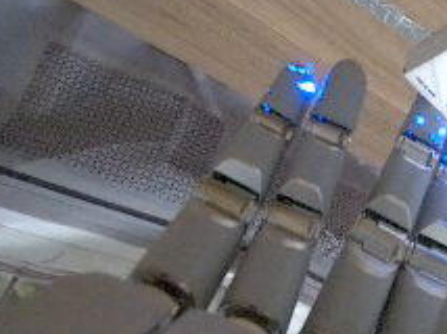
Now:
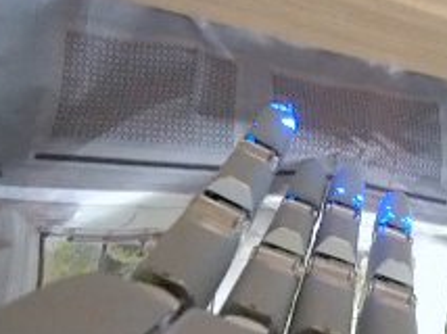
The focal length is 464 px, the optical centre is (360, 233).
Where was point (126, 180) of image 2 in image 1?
[64, 212]
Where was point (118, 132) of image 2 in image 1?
[71, 159]
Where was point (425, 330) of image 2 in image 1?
out of view
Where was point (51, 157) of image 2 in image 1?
out of view
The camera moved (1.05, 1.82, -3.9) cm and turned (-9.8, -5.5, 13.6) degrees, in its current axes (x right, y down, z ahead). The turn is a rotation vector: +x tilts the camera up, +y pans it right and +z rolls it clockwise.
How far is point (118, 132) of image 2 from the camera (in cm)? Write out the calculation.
Match in image 1: (71, 159)
Lens distortion: small, but non-square pixels can throw off triangulation
Depth by eye ≈ 45.3 cm
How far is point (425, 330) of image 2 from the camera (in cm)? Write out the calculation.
Match in image 1: out of view, so can't triangulate
Depth by eye ≈ 56.5 cm
